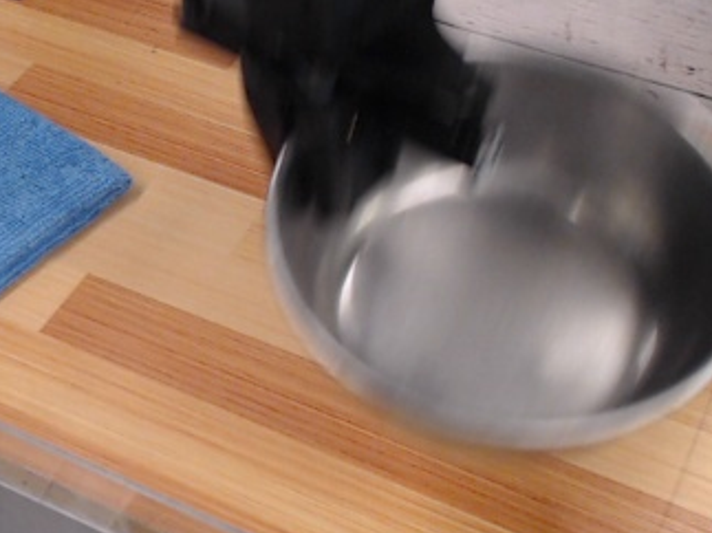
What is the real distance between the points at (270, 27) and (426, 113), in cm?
4.4
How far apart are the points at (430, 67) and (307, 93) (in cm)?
4.7
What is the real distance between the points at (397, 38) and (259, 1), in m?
0.04
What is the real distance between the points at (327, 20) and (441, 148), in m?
0.04
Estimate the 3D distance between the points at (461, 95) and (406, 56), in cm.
1.9
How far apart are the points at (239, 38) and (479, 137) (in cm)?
7.6
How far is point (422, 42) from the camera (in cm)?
31.9
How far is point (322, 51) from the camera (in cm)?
32.2
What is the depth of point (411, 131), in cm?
32.9
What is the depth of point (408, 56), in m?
0.32
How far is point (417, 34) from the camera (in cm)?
32.1
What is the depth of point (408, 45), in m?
0.32
